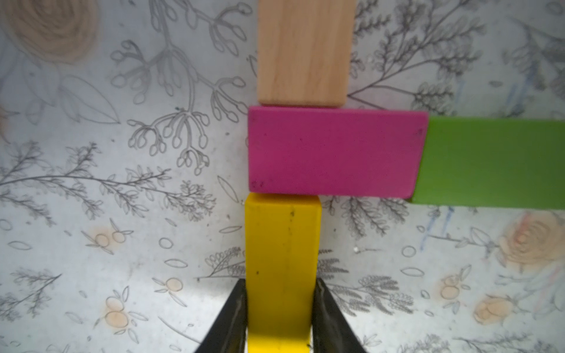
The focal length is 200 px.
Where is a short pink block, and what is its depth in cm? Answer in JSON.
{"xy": [320, 151], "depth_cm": 6.9}
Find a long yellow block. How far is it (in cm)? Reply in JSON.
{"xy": [283, 218], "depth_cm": 7.5}
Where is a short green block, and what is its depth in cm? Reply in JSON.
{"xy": [493, 162], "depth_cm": 6.8}
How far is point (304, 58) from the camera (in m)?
0.063
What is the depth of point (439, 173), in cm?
7.0
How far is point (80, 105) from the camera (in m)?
0.082
